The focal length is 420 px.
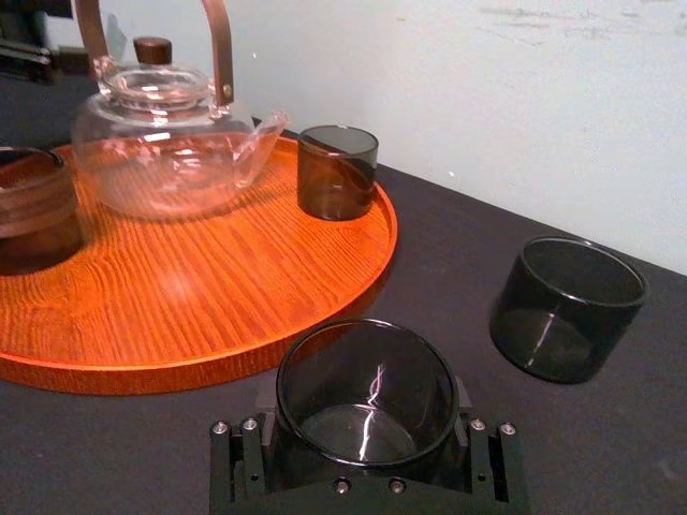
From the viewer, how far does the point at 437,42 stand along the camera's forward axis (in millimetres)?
395

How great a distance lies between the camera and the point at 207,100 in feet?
1.04

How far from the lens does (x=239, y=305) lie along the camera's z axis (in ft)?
0.86

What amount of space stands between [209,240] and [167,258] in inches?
1.35

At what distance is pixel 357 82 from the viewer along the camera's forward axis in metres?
0.47

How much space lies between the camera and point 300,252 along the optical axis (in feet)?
1.04

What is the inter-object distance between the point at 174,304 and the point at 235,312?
38 millimetres

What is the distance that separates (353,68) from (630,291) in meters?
0.36

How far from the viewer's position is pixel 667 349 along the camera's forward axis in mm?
266

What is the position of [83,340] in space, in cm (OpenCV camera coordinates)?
(-14.3, 4.2, 22.8)

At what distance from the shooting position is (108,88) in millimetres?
311

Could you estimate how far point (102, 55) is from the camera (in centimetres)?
33.4

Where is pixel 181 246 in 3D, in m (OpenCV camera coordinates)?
(-0.120, -0.013, 0.309)

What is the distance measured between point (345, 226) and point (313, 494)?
9.90 inches

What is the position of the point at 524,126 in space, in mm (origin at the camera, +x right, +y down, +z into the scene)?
(160, -124, 377)

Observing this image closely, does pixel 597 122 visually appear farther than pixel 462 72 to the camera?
No

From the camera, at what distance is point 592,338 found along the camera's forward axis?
0.21 meters

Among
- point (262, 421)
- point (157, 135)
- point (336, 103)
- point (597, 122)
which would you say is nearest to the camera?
point (262, 421)

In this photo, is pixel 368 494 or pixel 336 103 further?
pixel 336 103

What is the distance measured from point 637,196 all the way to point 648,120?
0.199 ft

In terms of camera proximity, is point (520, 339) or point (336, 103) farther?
point (336, 103)

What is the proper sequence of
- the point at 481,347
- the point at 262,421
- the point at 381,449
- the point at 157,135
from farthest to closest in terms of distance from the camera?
1. the point at 157,135
2. the point at 481,347
3. the point at 381,449
4. the point at 262,421

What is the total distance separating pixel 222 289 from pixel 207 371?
75 mm
